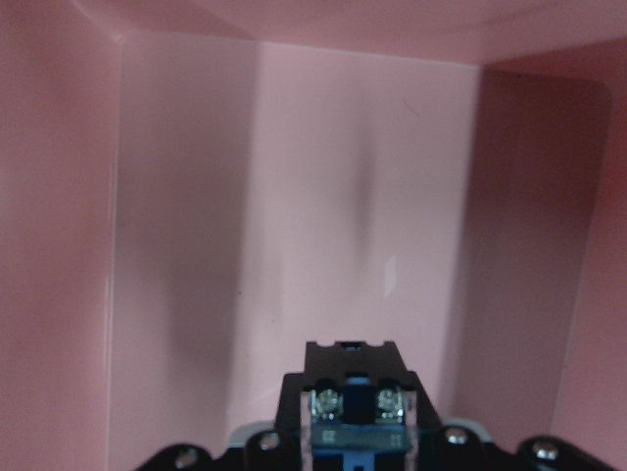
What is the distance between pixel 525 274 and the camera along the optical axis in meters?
0.213

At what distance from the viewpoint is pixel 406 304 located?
0.213 meters

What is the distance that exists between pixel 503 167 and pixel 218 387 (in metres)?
0.166

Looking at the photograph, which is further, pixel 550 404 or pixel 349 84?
pixel 550 404

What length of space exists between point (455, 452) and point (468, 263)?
11.9cm

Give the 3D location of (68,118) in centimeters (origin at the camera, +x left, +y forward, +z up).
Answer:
(8.9, 16.3, 4.3)

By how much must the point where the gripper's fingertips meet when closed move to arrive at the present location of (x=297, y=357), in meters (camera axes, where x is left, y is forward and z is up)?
(0.020, 0.055, 0.001)

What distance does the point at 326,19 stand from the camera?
167 millimetres

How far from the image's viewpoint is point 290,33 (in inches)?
7.26

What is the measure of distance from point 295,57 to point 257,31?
20 mm

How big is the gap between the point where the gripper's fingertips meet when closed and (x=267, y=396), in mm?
69

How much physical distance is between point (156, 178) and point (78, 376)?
0.293 feet

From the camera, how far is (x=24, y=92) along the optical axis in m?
0.138

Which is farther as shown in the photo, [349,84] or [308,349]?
[349,84]

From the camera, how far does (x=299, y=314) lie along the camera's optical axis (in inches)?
8.36

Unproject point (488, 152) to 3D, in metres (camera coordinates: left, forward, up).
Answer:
(-0.078, 0.205, 0.038)

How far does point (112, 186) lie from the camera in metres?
0.199

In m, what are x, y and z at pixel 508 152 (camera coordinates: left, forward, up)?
(-0.088, 0.205, 0.038)

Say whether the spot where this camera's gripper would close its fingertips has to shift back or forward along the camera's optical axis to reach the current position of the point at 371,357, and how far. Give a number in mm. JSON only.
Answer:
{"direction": "back", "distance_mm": 22}

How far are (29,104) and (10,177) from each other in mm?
24

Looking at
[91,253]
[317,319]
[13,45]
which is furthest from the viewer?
[317,319]

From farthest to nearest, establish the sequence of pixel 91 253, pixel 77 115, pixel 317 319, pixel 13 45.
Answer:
1. pixel 317 319
2. pixel 91 253
3. pixel 77 115
4. pixel 13 45

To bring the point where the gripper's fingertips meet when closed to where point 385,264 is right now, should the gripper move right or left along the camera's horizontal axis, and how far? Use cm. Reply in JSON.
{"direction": "right", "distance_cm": 2.1}

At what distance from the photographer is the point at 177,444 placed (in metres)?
0.109

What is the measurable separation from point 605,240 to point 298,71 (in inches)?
6.21

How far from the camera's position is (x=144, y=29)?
0.191m

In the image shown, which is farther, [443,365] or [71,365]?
[443,365]
